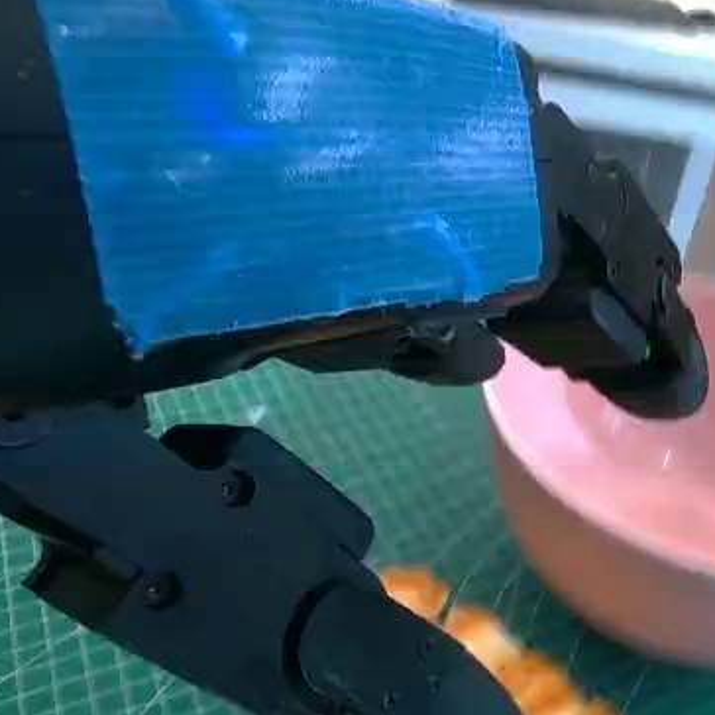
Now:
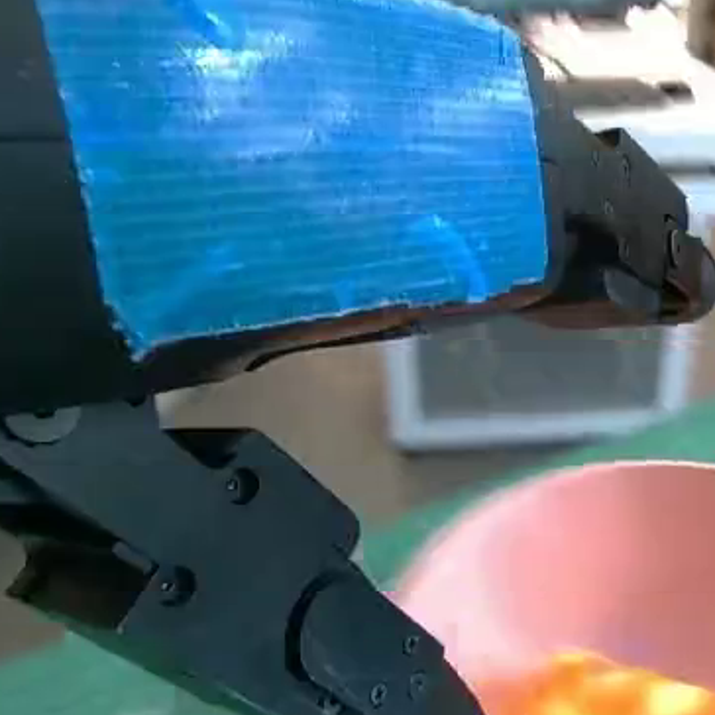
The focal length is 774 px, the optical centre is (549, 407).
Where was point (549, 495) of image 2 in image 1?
hidden
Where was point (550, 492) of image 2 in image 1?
hidden
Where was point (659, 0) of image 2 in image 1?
out of view
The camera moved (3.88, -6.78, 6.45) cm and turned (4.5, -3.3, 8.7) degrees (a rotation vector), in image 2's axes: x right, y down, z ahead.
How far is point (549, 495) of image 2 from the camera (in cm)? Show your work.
Match in image 1: hidden, so can't triangulate
Estimated depth ≈ 30.4 cm
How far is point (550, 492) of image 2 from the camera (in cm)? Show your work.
Match in image 1: hidden, so can't triangulate
Estimated depth ≈ 30.5 cm
